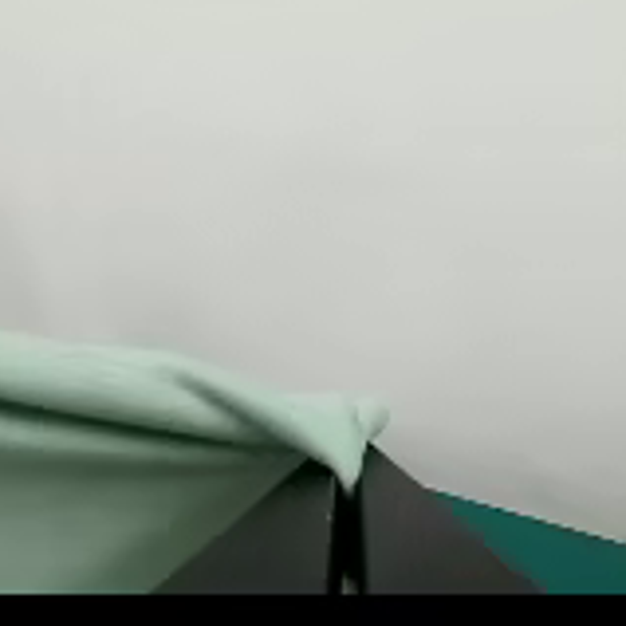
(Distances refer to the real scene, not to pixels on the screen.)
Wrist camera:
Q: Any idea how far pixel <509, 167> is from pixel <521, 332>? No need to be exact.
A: about 11 centimeters
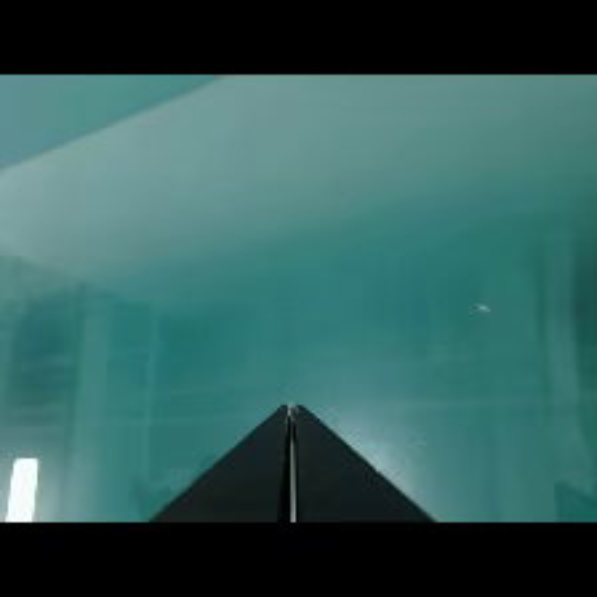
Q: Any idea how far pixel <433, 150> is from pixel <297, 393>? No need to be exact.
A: about 20 centimeters
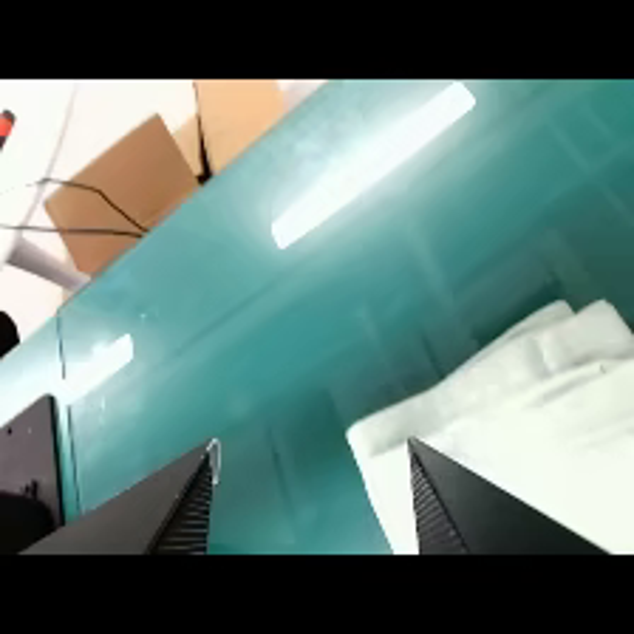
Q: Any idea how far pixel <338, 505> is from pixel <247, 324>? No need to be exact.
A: about 16 centimeters
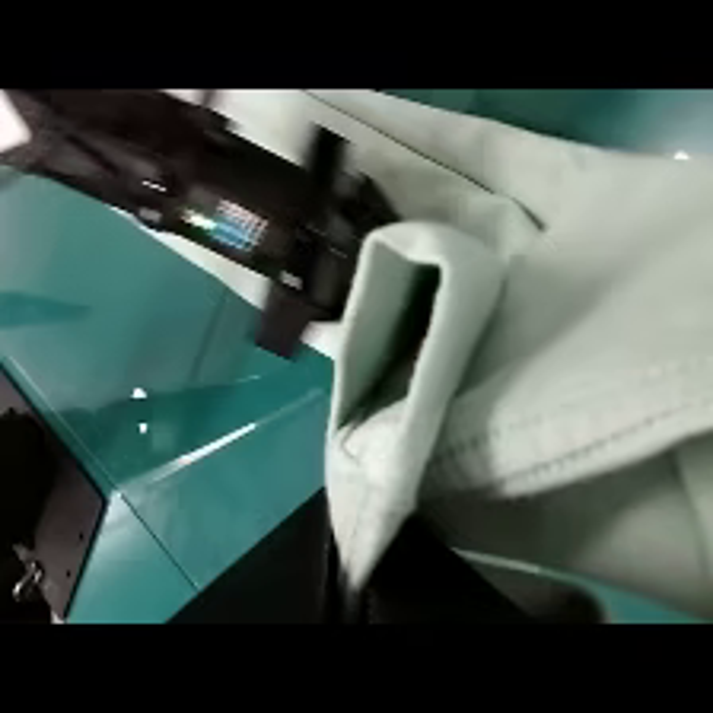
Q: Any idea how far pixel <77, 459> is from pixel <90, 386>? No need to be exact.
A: about 8 centimeters
